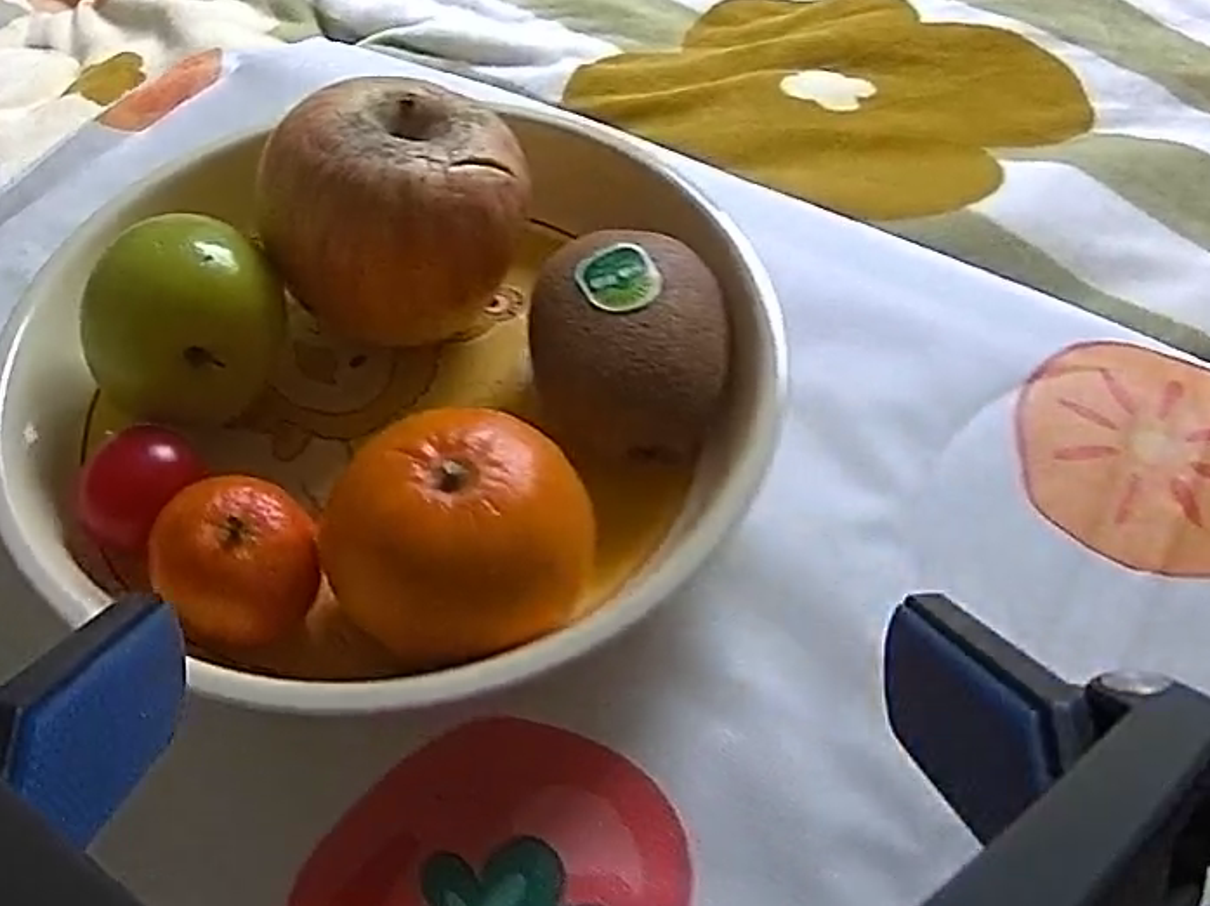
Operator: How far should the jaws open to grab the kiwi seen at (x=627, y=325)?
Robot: 1.9 in
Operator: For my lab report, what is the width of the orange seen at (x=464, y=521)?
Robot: 2.2 in
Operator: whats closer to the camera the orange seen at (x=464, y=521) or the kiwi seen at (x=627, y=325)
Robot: The orange
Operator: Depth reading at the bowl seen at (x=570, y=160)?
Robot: 14.5 in
